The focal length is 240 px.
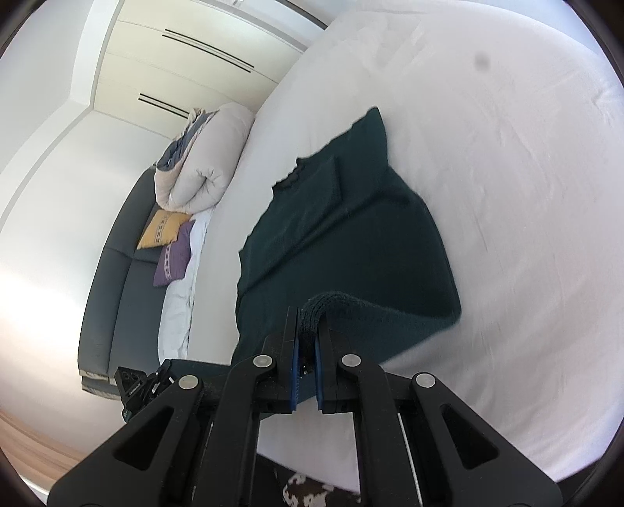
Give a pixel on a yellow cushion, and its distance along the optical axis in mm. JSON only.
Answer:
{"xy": [162, 230], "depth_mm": 1634}

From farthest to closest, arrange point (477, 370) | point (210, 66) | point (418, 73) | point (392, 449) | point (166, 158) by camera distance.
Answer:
point (210, 66)
point (166, 158)
point (418, 73)
point (477, 370)
point (392, 449)

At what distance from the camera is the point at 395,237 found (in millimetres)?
276

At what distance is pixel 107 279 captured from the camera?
1.510 meters

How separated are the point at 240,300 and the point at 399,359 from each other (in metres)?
0.485

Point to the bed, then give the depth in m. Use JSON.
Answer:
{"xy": [507, 195], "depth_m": 0.167}

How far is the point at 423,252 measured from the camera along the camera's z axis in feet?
0.775

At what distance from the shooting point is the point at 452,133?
224 mm

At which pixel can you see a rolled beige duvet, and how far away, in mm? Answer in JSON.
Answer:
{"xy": [203, 168], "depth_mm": 1257}

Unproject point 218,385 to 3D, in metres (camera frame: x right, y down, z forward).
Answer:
(-0.030, 0.046, 0.072)

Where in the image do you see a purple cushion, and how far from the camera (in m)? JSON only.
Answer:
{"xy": [174, 259], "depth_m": 1.544}

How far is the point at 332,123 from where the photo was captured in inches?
19.51

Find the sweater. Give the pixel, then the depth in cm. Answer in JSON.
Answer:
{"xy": [343, 242], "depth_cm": 35.7}

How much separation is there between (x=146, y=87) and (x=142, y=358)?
298.9 cm

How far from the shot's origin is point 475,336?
166 millimetres

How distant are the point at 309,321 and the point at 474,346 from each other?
0.545 feet

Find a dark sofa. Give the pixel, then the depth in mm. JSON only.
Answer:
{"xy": [121, 281], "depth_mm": 1579}

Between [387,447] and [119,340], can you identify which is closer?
[387,447]

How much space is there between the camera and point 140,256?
5.699 feet

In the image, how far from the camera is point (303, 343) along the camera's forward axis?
105mm

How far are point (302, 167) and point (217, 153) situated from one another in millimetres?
976

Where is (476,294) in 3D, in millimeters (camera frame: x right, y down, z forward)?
(158, 36, 178)

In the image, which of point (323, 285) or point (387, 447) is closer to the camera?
point (387, 447)
